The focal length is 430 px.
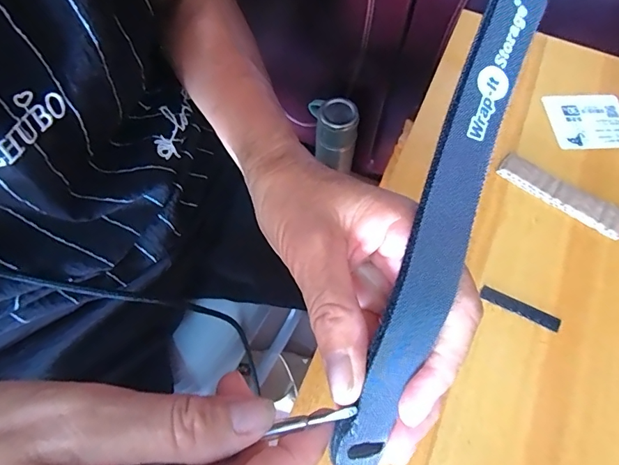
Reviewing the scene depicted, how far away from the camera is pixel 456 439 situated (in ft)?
0.739

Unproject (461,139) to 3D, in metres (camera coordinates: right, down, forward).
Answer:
(0.058, -0.035, 0.161)

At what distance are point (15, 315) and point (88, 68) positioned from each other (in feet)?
0.536

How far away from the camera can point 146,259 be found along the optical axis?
0.309 m

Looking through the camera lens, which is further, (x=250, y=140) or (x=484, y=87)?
(x=250, y=140)

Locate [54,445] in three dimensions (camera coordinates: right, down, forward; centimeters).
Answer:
(-7.0, 5.8, 11.9)

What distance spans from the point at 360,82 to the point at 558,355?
0.514m

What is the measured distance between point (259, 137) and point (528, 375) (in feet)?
0.651

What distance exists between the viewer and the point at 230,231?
1.381ft

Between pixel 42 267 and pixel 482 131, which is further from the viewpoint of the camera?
pixel 42 267

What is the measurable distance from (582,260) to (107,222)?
308 mm

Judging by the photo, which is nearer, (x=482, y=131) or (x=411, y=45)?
(x=482, y=131)

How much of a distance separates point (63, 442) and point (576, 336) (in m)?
0.258

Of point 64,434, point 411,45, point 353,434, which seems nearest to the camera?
point 64,434

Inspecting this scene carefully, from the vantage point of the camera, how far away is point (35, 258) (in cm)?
25.4

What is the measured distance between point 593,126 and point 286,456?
0.322 metres

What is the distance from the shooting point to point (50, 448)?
0.389 feet

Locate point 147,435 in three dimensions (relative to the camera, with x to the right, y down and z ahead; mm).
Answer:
(-49, 61, 130)

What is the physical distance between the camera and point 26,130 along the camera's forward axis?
0.192m

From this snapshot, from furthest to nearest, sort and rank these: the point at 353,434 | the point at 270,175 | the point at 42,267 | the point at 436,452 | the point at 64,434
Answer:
the point at 42,267 > the point at 436,452 > the point at 270,175 > the point at 353,434 > the point at 64,434

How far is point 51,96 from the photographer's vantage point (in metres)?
0.197

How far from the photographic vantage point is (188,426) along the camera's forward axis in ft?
0.443

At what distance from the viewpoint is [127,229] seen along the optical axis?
0.946 ft
